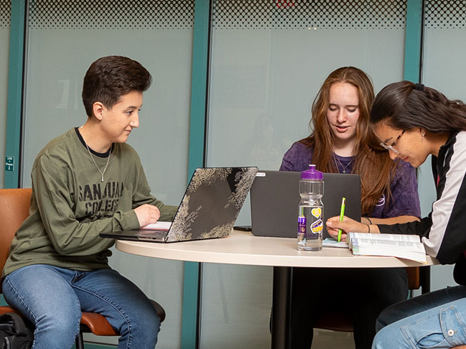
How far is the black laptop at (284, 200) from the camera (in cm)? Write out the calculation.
Edge pixels: (250, 205), (361, 205)
True span ≈ 34.1 cm
Apparent span = 361 - 250 = 111 px
Focal length ≈ 930 px
Depth = focal length × true span / apparent span = 930 × 34.1 / 111 = 285.7 cm
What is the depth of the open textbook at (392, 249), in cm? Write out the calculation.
Edge pixels: (348, 240), (425, 250)
True span ≈ 20.7 cm
Apparent span = √((425 - 348)² + (250 - 240)²) = 78 px
Depth = focal length × true span / apparent span = 930 × 20.7 / 78 = 246.8 cm
